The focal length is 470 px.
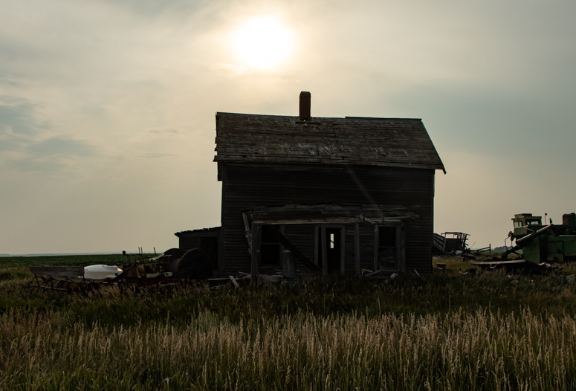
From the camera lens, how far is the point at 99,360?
204 inches

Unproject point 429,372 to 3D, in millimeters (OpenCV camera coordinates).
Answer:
(1309, 1632, 4294)

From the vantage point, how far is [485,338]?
5.28m

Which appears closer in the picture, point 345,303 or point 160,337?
point 160,337

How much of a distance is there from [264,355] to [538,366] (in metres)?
2.52

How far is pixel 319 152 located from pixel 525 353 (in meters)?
13.8

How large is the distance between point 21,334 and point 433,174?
1488cm

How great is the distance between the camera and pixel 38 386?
437 centimetres

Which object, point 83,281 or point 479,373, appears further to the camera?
point 83,281

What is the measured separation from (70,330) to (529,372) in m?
7.00

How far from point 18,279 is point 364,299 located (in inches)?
769

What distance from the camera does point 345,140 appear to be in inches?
748

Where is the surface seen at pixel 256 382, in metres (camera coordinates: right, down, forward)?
(-0.27, 1.62, 4.11)

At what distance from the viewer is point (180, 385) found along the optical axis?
13.8ft

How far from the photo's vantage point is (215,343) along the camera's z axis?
213 inches

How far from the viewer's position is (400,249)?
1662 centimetres

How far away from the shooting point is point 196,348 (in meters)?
5.11

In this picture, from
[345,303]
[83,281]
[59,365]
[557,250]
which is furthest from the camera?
[557,250]

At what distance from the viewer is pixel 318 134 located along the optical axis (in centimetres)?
1932

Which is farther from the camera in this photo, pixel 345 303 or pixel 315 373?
pixel 345 303

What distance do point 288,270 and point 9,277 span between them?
60.0 ft

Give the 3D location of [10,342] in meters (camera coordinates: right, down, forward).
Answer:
(-4.02, 2.13, 7.05)

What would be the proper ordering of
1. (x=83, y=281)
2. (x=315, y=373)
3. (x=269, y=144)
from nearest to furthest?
(x=315, y=373) → (x=83, y=281) → (x=269, y=144)
